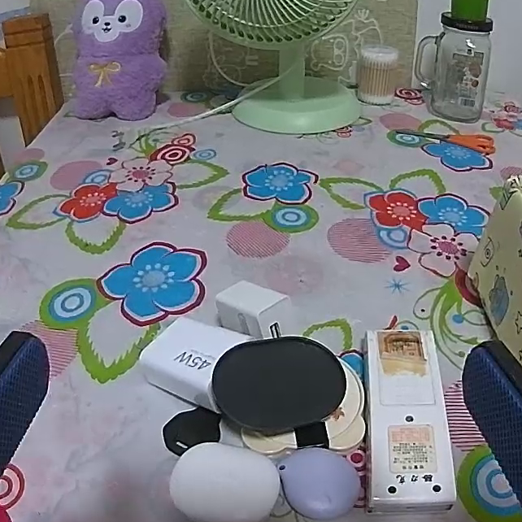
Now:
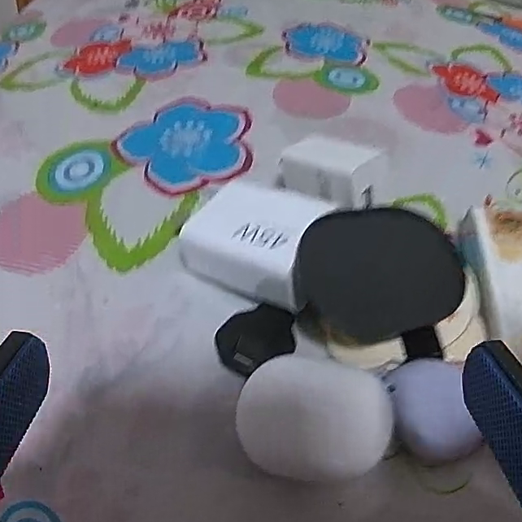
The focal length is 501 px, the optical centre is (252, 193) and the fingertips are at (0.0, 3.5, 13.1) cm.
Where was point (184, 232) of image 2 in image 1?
[142, 357]
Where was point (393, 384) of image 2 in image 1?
[284, 464]
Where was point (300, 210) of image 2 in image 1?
[226, 340]
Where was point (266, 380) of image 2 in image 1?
[192, 459]
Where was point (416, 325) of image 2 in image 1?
[307, 422]
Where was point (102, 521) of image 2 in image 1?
out of view
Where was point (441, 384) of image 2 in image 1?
[323, 465]
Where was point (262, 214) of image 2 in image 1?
[196, 344]
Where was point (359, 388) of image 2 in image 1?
[256, 466]
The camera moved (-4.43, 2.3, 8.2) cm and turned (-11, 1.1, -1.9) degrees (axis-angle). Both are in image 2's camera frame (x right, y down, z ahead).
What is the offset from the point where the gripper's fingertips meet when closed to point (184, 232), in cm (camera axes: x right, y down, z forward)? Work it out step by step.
Same point in image 1: (142, 357)
Lens distortion: too large to triangulate
Depth ≈ 21.2 cm
Right of the camera = (x - centre x) × depth / focal length = (184 - 252) × 21.2 / 501 = -2.9 cm
Down from the camera = (y - centre y) × depth / focal length = (232 - 193) × 21.2 / 501 = 1.7 cm
From the fingertips = (right, down, depth) - fingertips = (-2.9, 1.7, 21.2) - (0.0, 3.5, 13.1) = (-2.9, -1.8, 8.1) cm
Between the fingers? no
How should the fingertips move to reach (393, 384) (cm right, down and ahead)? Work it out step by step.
Same point in image 1: (284, 464)
Lens distortion: large, but it has little effect on this depth
Without the rotation = (284, 464) rotated by (11, -1.1, 1.9) degrees = (265, 351)
Parallax in x = 265 - 393 = -128 px
Pixels from centre = 265 - 252 = 13 px
Depth = (focal length × move right - pixels from centre × move ahead) / parallax = (501 × (-4.43) - 13 × 8.2) / (-128) = (-2219.43 - 106.6) / (-128) = -2326.03 / (-128) = 18.2 cm
Right of the camera ≈ 5.6 cm
Down from the camera ≈ 7.5 cm
From the fingertips = (right, down, depth) - fingertips = (5.6, 7.5, 18.2) - (0.0, 3.5, 13.1) = (5.6, 4.0, 5.1) cm
Between the fingers? no
